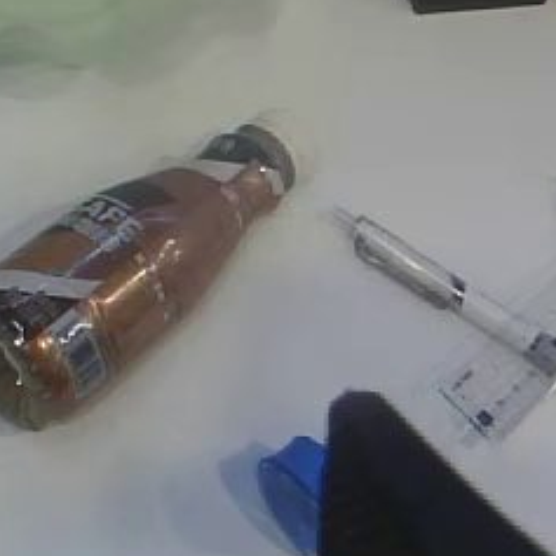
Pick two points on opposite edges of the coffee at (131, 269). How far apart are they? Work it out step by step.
Actual span ≈ 5.5 cm
Endpoints: (78, 205), (176, 324)
Span in the image = √((176 − 78)² + (324 − 205)²) = 154 px
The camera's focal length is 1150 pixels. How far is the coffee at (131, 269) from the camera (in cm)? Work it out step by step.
Distance = focal length × actual span / span in the image = 1150 × 5.5 / 154 = 41.1 cm
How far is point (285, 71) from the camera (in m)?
0.532
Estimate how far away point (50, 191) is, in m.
0.477
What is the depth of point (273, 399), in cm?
43.9
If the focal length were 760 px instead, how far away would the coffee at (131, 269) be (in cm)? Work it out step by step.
Distance = focal length × actual span / span in the image = 760 × 5.5 / 154 = 27.1 cm
